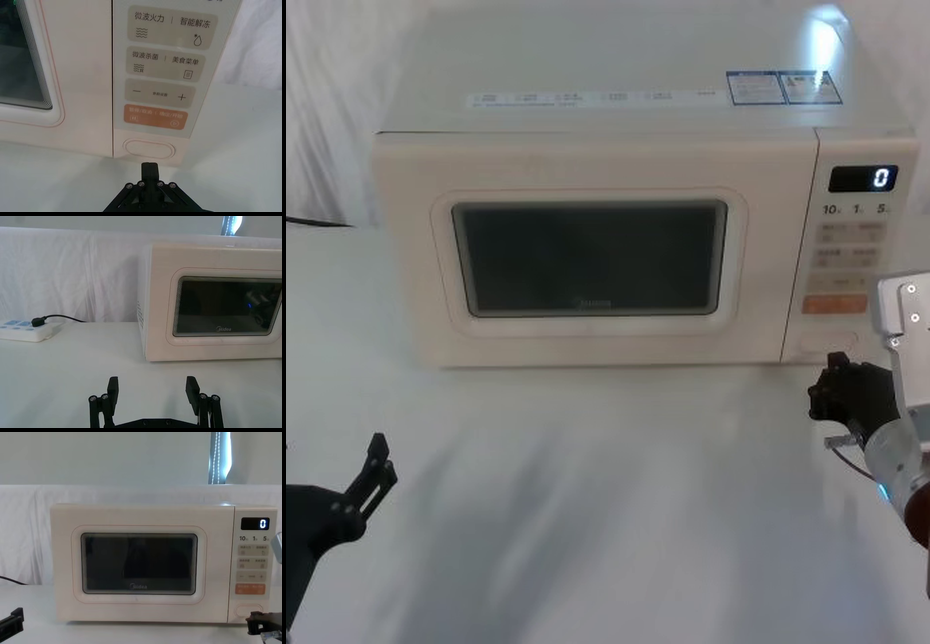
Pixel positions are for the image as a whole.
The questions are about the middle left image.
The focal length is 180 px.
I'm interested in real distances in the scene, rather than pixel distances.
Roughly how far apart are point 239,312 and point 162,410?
0.252m

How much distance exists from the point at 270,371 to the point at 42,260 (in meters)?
0.732

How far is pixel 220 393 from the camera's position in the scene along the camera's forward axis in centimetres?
31.5

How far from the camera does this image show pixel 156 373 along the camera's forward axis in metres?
0.367

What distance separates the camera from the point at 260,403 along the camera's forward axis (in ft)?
0.968

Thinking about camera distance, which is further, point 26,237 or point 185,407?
point 26,237

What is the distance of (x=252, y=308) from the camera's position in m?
0.364

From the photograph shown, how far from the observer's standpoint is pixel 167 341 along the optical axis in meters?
0.365

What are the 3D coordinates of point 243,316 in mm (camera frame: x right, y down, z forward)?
(216, -11, 371)

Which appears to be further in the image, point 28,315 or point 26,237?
point 28,315

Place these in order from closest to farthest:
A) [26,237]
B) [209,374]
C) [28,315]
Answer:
1. [209,374]
2. [26,237]
3. [28,315]

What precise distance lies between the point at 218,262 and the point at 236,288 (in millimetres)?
68

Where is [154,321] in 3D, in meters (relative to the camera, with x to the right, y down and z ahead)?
(0.023, 0.000, 0.343)

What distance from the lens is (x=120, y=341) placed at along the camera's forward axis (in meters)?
0.499

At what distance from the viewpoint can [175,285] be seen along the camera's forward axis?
1.049ft

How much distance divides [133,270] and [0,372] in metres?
0.480

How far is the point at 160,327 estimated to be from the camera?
0.350 metres
